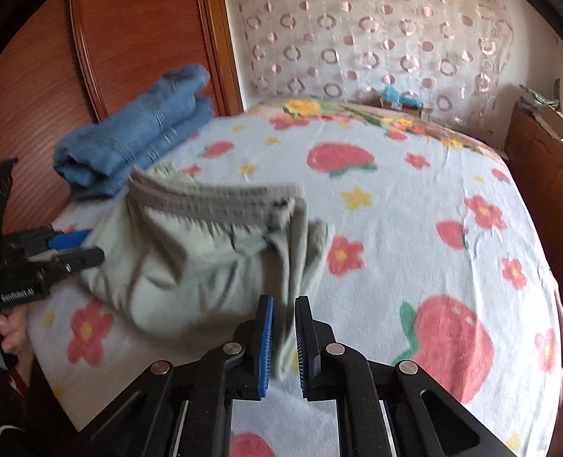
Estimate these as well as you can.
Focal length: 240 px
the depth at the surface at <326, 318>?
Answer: roughly 0.138 m
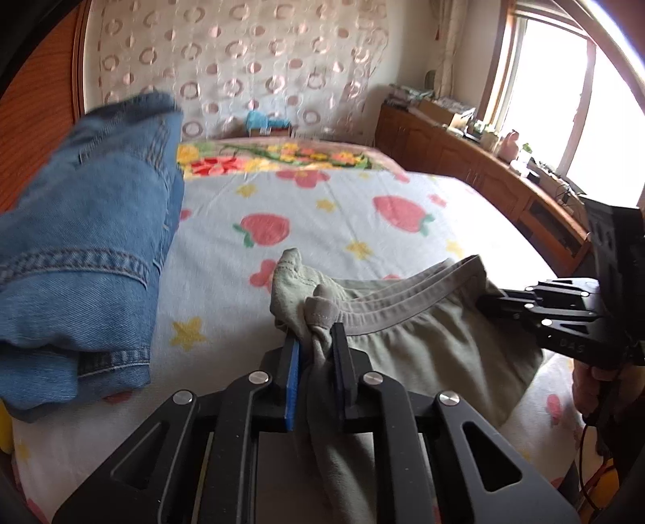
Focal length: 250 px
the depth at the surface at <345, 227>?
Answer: roughly 0.228 m
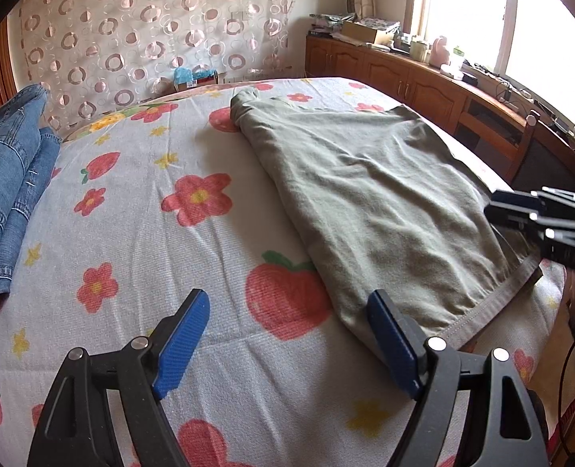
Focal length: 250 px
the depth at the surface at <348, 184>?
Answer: roughly 0.163 m
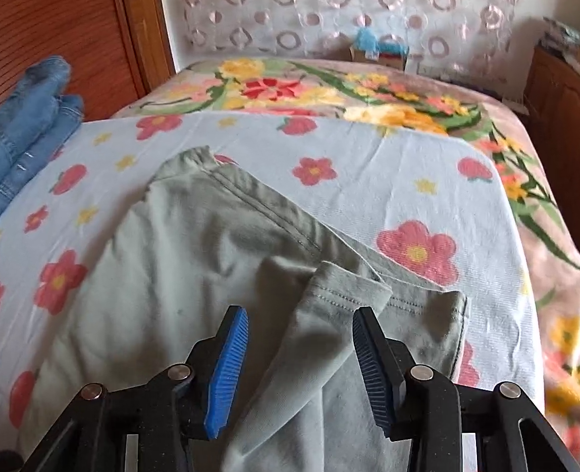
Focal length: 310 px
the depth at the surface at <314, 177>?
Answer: roughly 0.267 m
